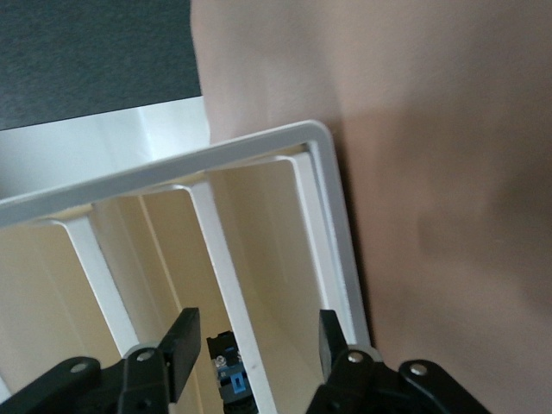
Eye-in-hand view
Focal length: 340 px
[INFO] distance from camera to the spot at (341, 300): 24.1 cm
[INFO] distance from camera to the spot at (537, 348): 12.9 cm
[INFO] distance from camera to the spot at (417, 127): 15.6 cm
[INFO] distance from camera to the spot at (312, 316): 29.1 cm
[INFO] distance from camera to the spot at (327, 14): 19.7 cm
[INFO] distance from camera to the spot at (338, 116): 21.6 cm
